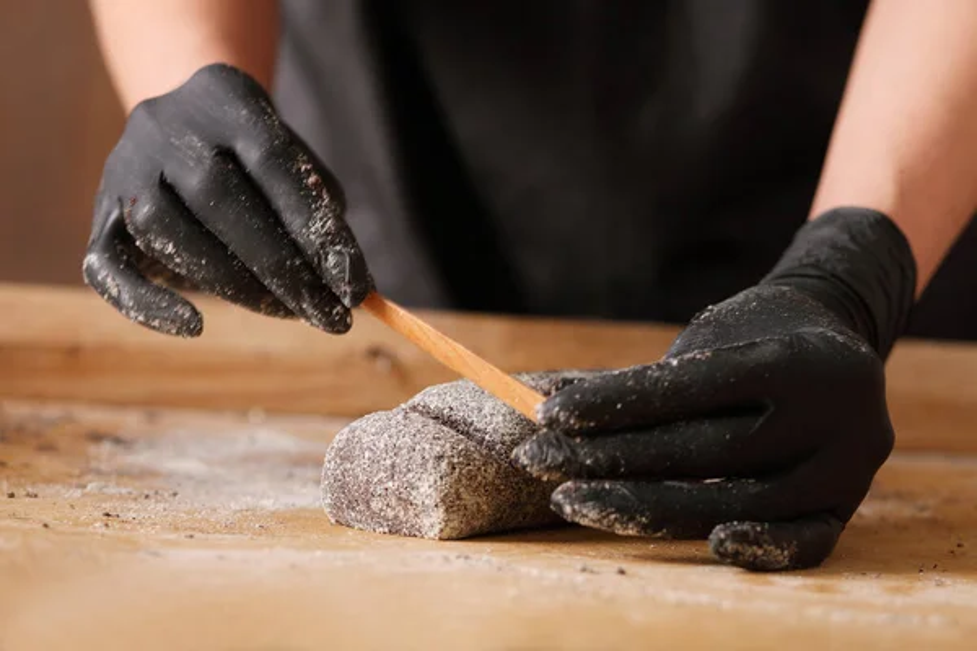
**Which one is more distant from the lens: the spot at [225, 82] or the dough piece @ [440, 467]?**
spot at [225, 82]

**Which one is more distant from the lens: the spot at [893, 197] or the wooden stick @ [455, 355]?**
spot at [893, 197]

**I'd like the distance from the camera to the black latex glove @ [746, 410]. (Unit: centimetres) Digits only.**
67.1

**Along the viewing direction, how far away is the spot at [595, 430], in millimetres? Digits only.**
655

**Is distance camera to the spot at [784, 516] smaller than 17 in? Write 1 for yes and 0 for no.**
0

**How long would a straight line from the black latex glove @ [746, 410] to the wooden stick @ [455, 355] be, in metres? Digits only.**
0.128

